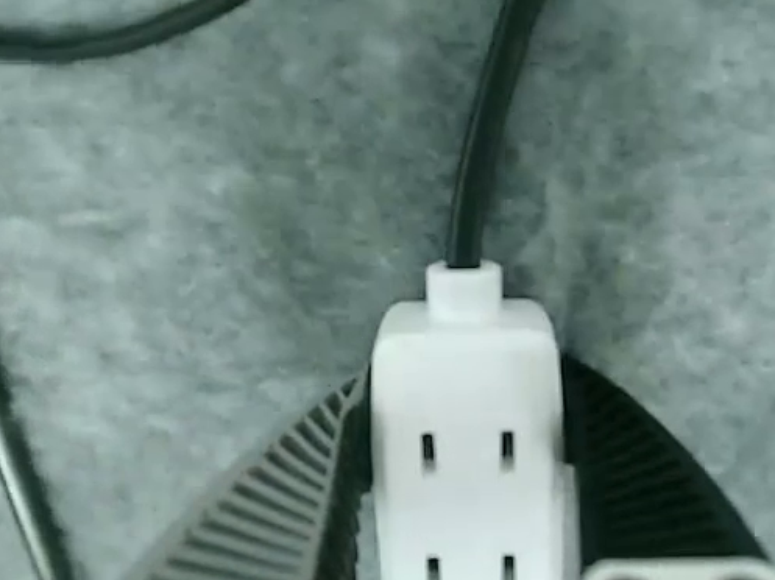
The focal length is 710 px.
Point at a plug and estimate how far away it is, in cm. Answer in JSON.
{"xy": [465, 393], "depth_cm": 10.2}
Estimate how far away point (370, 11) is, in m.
0.096
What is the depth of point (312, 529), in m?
0.082
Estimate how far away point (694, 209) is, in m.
0.109
